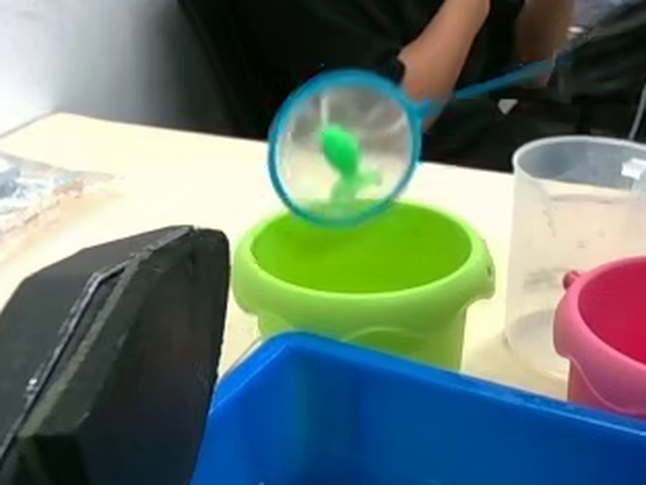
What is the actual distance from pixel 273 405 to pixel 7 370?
0.804ft

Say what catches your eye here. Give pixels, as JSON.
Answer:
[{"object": "clear cup", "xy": [597, 223]}]

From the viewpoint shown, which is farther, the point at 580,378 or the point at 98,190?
the point at 98,190

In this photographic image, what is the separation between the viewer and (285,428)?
1.026ft

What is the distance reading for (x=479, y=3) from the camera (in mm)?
1069

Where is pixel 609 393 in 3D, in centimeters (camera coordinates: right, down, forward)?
(10.1, 5.3, 27.5)

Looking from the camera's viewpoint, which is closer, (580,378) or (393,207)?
(580,378)

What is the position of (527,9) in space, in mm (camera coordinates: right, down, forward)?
(309, -358, 1218)

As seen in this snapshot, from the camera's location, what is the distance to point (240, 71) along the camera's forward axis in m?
1.06

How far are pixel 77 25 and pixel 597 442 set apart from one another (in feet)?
2.47

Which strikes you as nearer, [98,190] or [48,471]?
[48,471]

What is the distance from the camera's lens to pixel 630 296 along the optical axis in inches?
12.78

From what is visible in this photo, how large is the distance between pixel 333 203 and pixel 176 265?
0.987 ft

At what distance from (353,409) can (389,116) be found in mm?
139

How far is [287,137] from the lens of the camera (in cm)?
37.4

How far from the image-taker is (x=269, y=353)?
0.30 meters

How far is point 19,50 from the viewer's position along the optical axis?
0.81 m

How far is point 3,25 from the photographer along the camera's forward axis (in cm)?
79.1
